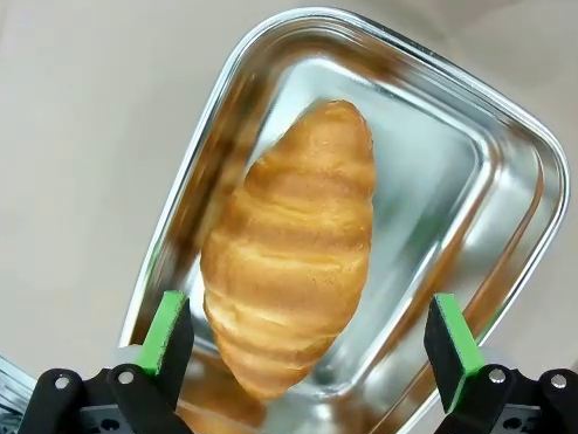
Jaw opening for the golden bread, in m?
0.066 meters

How far apart, point to point, are the steel airtight container @ (503, 183) and the golden bread @ (294, 242), in m?
0.090 meters

